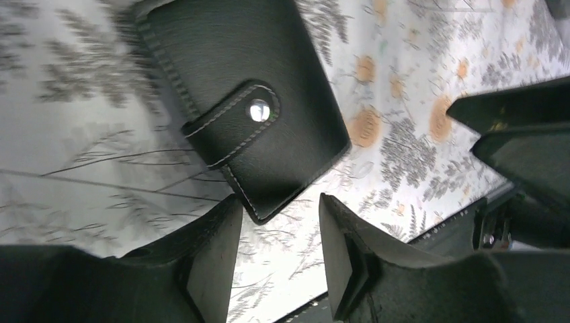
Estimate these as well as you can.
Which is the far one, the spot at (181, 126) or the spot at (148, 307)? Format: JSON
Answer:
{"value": "spot at (181, 126)"}
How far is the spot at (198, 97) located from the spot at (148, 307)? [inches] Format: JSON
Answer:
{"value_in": 3.2}
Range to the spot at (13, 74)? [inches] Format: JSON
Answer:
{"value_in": 3.8}
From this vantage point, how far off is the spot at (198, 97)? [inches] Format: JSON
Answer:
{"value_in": 4.4}
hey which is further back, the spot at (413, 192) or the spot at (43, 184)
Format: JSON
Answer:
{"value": "spot at (413, 192)"}
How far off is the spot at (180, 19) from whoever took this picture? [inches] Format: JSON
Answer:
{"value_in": 4.1}
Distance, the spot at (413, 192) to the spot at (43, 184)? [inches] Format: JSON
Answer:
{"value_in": 10.1}
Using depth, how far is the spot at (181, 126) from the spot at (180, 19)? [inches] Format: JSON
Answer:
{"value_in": 1.8}
